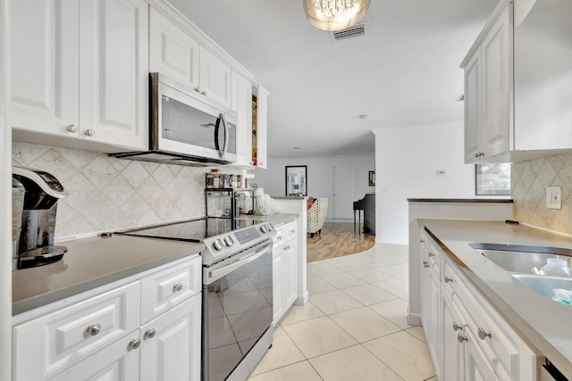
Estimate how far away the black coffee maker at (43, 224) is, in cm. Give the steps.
Edges: (39, 169), (40, 266)
Real span ≈ 34.8 cm
Apparent span = √((40 - 39)² + (266 - 169)²) = 97 px
Focal length ≈ 260 px
Depth = focal length · real span / apparent span = 260 · 34.8 / 97 = 93.3 cm
